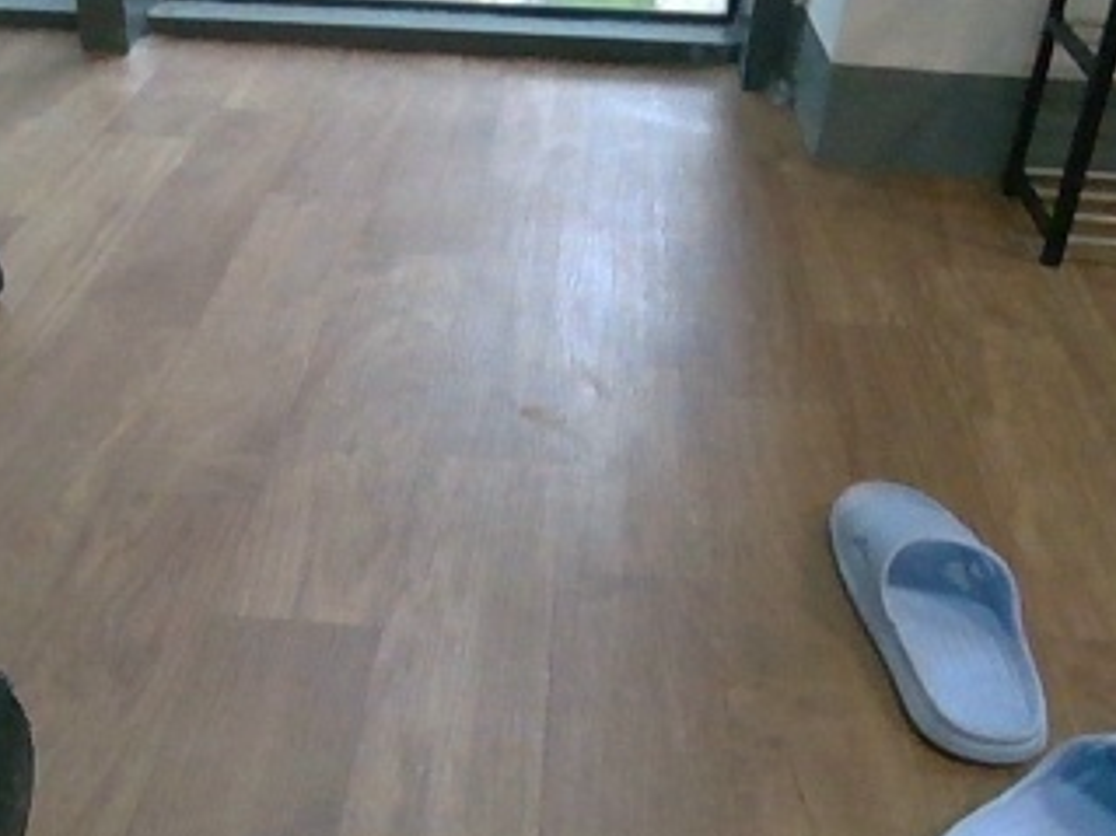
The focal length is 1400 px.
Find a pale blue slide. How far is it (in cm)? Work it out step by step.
Position in the image: (932, 589)
Edge pixels: (881, 652), (1013, 588)
Apparent size = sqrt((1013 - 881)**2 + (652 - 588)**2) = 147 px
Physical size ~ 8.9 cm
Distance from the camera = focal length * physical size / apparent size = 1400 * 8.9 / 147 = 84.8 cm
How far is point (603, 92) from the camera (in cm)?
164.6
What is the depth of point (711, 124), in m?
1.569
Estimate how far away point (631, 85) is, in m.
1.672
